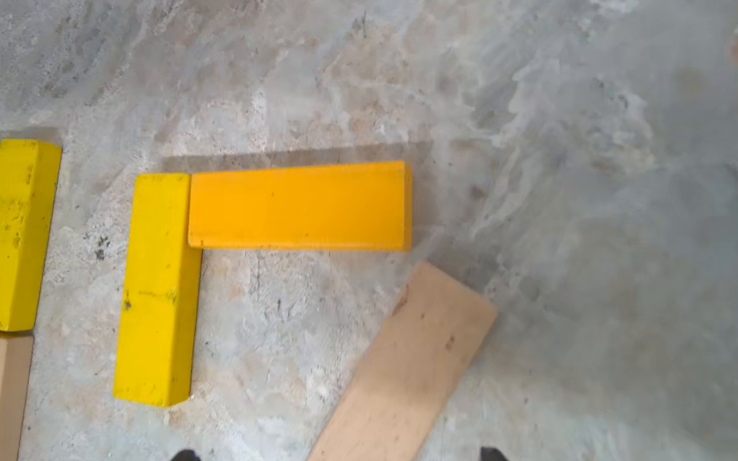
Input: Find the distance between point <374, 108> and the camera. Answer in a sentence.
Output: In this image, the depth of point <374, 108> is roughly 18.3 centimeters.
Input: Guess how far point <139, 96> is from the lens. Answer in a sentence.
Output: Point <139, 96> sits 21.9 centimeters from the camera.
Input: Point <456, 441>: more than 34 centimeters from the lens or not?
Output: no
